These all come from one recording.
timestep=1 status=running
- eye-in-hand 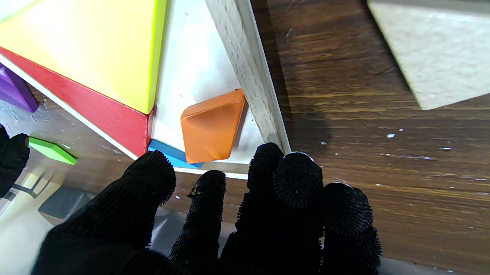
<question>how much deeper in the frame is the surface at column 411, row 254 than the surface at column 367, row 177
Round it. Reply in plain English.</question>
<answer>13 cm more distance.</answer>
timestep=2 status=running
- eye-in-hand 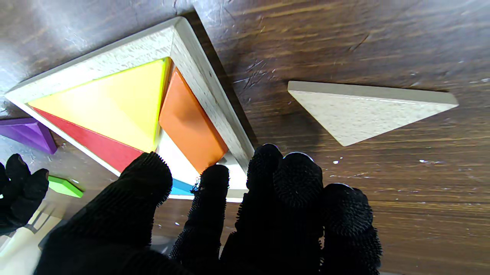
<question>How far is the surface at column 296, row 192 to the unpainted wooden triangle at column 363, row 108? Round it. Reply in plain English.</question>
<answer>It's about 5 cm.</answer>
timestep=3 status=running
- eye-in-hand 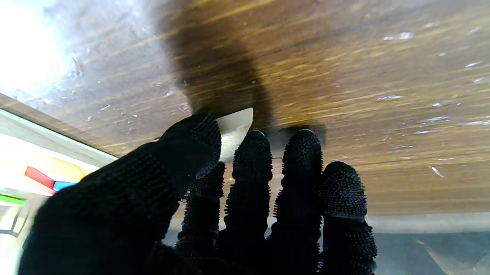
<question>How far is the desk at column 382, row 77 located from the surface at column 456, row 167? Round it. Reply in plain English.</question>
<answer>About 13 cm, straight-line.</answer>
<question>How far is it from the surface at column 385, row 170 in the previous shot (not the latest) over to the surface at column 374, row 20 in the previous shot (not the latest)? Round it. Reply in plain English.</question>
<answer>It's about 10 cm.</answer>
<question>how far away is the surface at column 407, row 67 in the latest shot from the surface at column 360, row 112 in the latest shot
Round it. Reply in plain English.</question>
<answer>About 3 cm.</answer>
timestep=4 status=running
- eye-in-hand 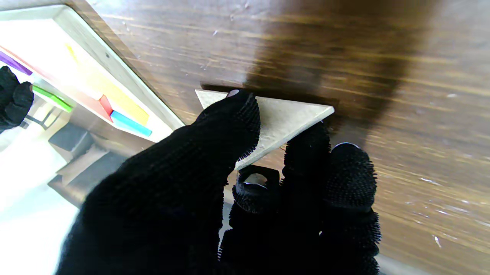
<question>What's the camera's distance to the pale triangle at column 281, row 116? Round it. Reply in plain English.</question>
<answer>About 10 cm.</answer>
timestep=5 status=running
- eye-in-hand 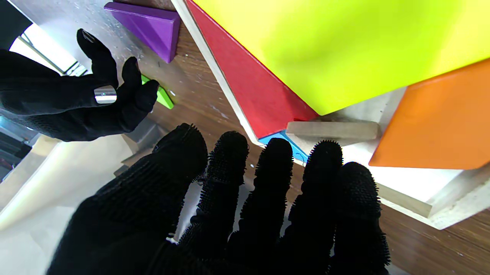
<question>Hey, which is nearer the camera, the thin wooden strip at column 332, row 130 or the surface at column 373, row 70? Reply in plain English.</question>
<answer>The surface at column 373, row 70 sits closer.</answer>
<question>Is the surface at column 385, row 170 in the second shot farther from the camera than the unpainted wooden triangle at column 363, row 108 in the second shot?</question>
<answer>Yes</answer>
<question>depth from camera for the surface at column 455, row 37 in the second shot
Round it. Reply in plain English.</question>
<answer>Maybe 7 cm.</answer>
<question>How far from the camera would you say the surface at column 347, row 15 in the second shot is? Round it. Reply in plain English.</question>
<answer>I'd say 7 cm.</answer>
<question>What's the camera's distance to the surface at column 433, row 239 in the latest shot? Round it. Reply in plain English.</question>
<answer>That's 18 cm.</answer>
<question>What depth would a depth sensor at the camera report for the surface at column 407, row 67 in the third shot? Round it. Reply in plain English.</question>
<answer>About 7 cm from the camera.</answer>
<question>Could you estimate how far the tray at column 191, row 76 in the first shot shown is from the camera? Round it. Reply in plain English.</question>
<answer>10 cm or so.</answer>
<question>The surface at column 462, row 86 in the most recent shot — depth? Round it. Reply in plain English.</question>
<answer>Depth: 6 cm.</answer>
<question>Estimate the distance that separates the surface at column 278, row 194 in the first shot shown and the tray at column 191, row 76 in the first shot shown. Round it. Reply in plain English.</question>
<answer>Around 7 cm, point to point.</answer>
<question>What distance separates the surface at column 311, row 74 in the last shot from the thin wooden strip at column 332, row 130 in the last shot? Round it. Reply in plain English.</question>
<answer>4 cm</answer>
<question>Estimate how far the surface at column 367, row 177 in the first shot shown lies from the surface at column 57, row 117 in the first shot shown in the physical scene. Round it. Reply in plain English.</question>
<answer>About 29 cm, straight-line.</answer>
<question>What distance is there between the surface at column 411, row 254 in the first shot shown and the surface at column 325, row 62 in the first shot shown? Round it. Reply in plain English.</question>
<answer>About 34 cm.</answer>
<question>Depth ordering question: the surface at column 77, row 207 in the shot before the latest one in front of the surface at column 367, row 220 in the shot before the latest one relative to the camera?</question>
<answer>No</answer>
